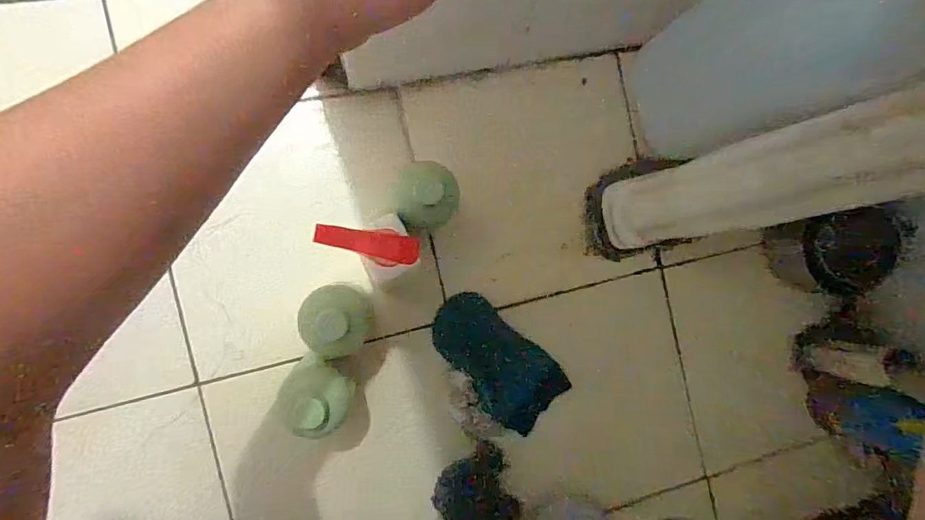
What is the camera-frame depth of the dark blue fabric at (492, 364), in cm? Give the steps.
Opposite edges: (437, 308), (547, 408)
True size across the line of sight ≈ 18.6 cm
Size in the image = sqrt((547 - 437)^2 + (408 - 308)^2) = 149 px
Focal length ≈ 460 px
Distance from the camera = focal length * true size / size in the image = 460 * 18.6 / 149 = 57.4 cm
